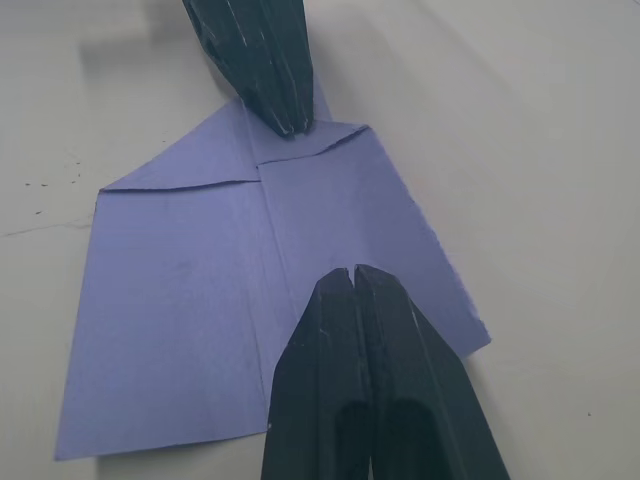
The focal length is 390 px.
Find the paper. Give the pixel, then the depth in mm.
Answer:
(180, 319), 93 mm

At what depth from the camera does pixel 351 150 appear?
5.10 inches

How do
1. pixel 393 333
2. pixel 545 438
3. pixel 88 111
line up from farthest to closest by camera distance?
1. pixel 88 111
2. pixel 545 438
3. pixel 393 333

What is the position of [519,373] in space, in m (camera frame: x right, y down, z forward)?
(0.048, 0.033, 0.094)

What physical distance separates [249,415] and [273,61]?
9.9 cm

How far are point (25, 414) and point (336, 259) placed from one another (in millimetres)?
78

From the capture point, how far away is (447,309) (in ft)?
0.31

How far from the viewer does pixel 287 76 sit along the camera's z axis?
0.12m

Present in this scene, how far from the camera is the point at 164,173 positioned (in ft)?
0.40

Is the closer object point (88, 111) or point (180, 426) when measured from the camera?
point (180, 426)

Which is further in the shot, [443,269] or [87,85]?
[87,85]

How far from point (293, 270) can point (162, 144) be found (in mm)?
65

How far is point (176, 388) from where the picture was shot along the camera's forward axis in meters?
0.08

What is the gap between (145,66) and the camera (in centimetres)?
15.0

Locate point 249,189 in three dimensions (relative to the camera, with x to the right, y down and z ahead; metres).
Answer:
(-0.022, -0.015, 0.120)

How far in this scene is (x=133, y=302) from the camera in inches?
3.71

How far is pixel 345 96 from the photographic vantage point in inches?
5.85

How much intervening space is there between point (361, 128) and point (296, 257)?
5.8 centimetres
